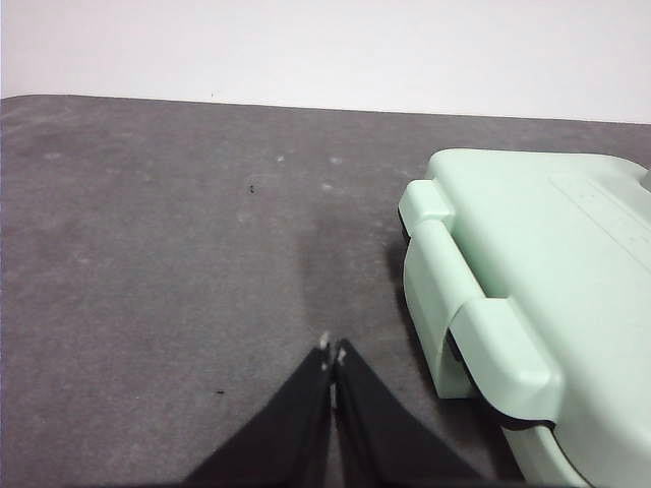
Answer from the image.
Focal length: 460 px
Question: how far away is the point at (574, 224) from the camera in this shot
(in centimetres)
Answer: 25.5 cm

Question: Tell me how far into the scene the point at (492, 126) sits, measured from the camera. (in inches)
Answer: 27.0 in

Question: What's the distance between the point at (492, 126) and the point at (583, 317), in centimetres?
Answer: 55.2 cm

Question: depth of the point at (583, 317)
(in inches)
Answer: 7.5 in

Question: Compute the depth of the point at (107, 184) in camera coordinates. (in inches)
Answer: 17.1 in

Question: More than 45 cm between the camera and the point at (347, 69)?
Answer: yes

